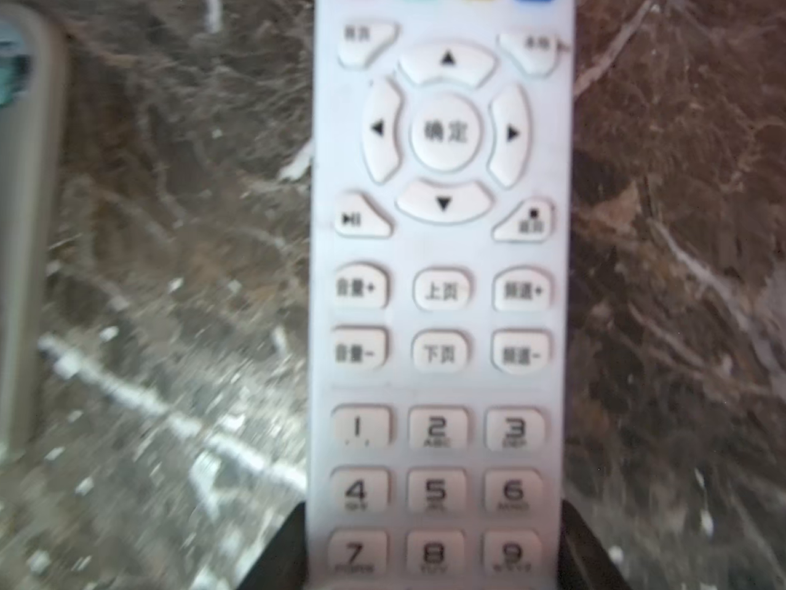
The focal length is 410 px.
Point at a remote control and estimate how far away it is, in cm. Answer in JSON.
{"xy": [440, 289], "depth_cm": 7.4}
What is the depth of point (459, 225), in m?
0.07
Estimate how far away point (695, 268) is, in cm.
12.8
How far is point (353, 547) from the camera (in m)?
0.07
